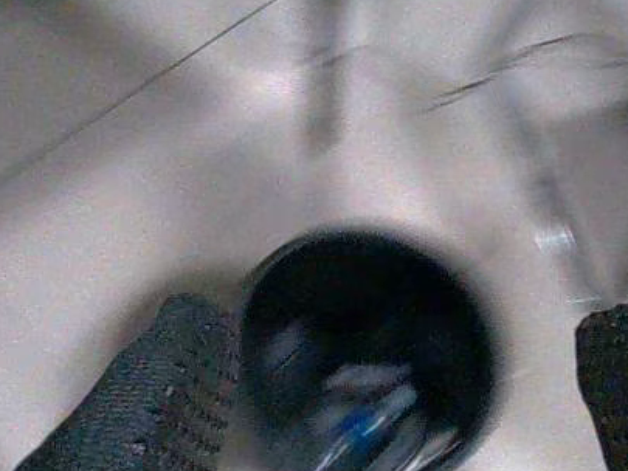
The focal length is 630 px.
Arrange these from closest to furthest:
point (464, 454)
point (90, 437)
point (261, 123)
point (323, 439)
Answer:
point (90, 437)
point (464, 454)
point (323, 439)
point (261, 123)

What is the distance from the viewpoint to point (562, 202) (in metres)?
0.849

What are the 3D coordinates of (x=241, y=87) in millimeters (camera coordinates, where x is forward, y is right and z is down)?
(922, -101, -209)

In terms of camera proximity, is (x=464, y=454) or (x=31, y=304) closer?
(x=464, y=454)

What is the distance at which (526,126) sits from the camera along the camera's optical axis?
2.945 feet

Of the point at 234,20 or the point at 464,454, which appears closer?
the point at 464,454

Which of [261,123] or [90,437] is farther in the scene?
[261,123]

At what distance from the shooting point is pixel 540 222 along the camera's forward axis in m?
0.837

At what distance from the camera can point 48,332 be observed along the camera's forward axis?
76.8 centimetres

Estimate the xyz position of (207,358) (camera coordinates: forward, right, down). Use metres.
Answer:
(0.088, -0.015, 0.017)

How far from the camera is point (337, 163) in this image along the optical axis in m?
0.872

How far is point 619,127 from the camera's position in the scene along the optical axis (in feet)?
2.938

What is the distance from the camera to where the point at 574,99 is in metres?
0.915

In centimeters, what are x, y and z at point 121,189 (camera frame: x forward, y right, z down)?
(86.6, -25.3, -5.9)

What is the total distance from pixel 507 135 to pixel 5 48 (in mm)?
723

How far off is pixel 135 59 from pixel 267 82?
0.191m

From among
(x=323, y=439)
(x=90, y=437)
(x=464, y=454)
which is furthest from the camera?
(x=323, y=439)

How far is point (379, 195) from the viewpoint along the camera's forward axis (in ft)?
2.798

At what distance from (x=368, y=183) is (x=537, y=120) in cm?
27.1

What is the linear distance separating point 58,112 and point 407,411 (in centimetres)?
62.4

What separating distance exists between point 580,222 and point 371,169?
11.63 inches

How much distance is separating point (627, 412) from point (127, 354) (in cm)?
6.9

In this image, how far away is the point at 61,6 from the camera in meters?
0.976
